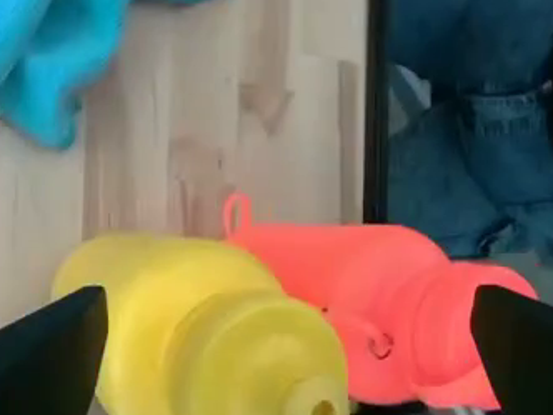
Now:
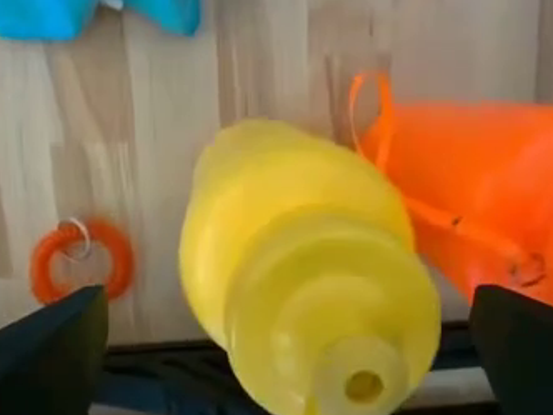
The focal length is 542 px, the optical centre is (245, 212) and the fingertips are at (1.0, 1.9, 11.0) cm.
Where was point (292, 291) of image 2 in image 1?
[243, 352]
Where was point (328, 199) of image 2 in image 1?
[244, 283]
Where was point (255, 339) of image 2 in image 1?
[214, 398]
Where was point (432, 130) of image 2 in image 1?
[286, 243]
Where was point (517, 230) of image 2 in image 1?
[370, 315]
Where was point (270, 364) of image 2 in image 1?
out of view
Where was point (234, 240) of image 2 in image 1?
[158, 324]
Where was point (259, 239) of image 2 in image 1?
[194, 318]
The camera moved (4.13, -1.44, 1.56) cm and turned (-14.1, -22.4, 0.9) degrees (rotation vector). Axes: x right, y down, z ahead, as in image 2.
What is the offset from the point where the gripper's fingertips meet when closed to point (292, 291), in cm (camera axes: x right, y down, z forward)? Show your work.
Match in image 1: (243, 352)
Lens distortion: small
With the camera's turn undone = (243, 352) rotated by (14.1, 22.4, -0.9) degrees = (465, 218)
Disparity in x = 465 - 292 = 173 px
Pixels from centre = 465 - 245 = 220 px
Depth = (focal length × move right - pixels from centre × move ahead) / disparity = (542 × 4.13 - 220 × 1.56) / 173 = (2238.46 - 343.2) / 173 = 1895.26 / 173 = 11.0 cm
Right of the camera = (x - centre x) × depth / focal length = (292 - 245) × 11.0 / 542 = 1.0 cm
Down from the camera = (y - centre y) × depth / focal length = (291 - 212) × 11.0 / 542 = 1.6 cm
From the fingertips = (right, down, depth) - fingertips = (1.0, 1.6, 11.0) - (1.0, 1.9, 11.0) = (0.0, -0.3, 0.0) cm
Between the fingers? yes
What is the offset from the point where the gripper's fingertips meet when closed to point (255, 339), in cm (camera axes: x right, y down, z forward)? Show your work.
Match in image 1: (214, 398)
Lens distortion: small
With the camera's turn undone = (214, 398) rotated by (14.1, 22.4, -0.9) degrees = (432, 261)
Disparity in x = 432 - 255 = 177 px
Pixels from centre = 432 - 245 = 187 px
Depth = (focal length × move right - pixels from centre × move ahead) / disparity = (542 × 4.13 - 187 × 1.56) / 177 = (2238.46 - 291.72) / 177 = 1946.74 / 177 = 11.0 cm
Right of the camera = (x - centre x) × depth / focal length = (255 - 245) × 11.0 / 542 = 0.2 cm
Down from the camera = (y - centre y) × depth / focal length = (339 - 212) × 11.0 / 542 = 2.6 cm
From the fingertips = (right, down, depth) - fingertips = (0.2, 2.6, 11.0) - (1.0, 1.9, 11.0) = (-0.8, 0.7, 0.0) cm
Between the fingers? yes
